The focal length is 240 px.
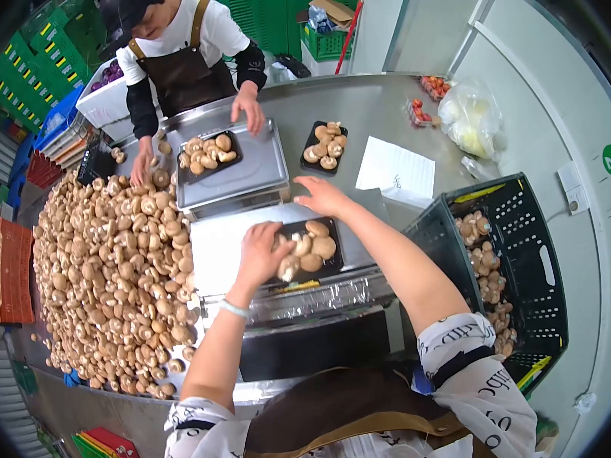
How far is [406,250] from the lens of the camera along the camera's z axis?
1.146ft

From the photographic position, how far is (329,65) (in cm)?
103.5

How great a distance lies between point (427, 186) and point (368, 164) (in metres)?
0.208

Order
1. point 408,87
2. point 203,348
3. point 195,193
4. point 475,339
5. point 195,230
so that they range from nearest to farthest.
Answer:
1. point 475,339
2. point 203,348
3. point 195,230
4. point 195,193
5. point 408,87

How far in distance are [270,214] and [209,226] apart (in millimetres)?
145

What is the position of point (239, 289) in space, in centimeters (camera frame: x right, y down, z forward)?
(-11.2, 10.3, 38.0)

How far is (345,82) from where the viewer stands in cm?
78.4

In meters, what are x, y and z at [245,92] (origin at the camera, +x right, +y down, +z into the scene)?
(-0.159, -0.365, 0.542)

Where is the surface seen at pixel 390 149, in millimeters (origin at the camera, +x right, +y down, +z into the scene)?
(286, -267, 728)

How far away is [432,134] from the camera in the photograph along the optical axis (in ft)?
2.462

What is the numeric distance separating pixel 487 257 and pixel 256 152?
2.429 ft

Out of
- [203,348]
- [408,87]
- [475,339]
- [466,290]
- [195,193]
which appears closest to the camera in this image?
[475,339]

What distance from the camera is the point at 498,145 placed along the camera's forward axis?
0.556 metres

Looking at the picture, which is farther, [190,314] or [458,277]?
[190,314]

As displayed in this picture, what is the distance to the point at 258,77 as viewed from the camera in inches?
23.32

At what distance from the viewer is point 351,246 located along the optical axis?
52.1cm

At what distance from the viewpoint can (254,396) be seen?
1.709 ft

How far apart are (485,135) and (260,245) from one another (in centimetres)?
71.2

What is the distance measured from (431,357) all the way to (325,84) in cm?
91.8

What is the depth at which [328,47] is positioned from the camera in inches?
36.72

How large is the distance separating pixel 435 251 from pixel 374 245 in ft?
0.722

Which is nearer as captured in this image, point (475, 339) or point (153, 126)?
point (475, 339)

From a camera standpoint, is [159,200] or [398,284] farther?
[159,200]
